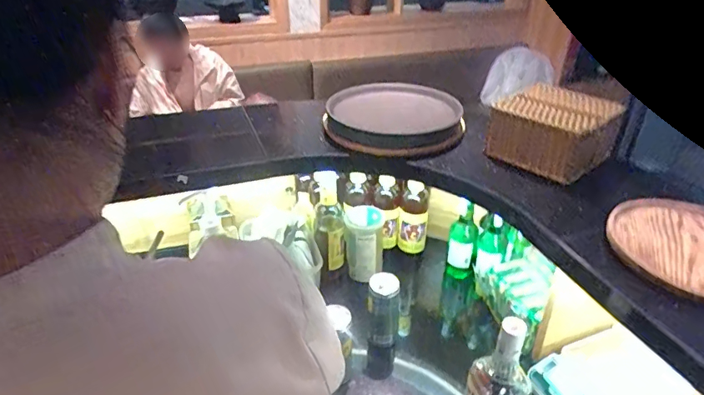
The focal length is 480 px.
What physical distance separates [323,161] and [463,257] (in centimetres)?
39.8

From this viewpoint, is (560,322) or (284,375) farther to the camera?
(560,322)

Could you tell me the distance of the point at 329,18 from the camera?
8.436ft

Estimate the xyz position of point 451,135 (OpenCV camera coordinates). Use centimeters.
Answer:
(19.4, -12.1, 92.9)

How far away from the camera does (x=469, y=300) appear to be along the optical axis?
113.1 cm

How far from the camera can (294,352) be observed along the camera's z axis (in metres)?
0.333

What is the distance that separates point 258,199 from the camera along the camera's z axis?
114.5 cm

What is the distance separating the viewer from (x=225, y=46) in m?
2.279

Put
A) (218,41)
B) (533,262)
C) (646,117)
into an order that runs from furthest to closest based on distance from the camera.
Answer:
(218,41), (646,117), (533,262)

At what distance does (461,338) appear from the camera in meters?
1.160

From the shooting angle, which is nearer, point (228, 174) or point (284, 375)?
point (284, 375)

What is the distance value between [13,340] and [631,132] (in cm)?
131.5

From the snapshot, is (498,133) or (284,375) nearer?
(284,375)

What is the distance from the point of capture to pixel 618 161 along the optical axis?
122.1 cm

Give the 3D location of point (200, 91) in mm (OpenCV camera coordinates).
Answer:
(-709, -498, 2233)

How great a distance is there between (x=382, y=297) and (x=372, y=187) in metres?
0.299

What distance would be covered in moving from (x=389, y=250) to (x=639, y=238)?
0.587m

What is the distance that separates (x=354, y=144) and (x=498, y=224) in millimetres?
356

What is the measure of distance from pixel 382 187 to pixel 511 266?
1.080 feet

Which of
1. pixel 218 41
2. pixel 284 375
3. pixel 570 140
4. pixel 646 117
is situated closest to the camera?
pixel 284 375

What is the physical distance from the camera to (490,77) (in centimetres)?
279.3

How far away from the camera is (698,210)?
725mm

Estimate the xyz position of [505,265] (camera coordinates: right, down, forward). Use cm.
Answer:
(33.2, 14.7, 103.4)
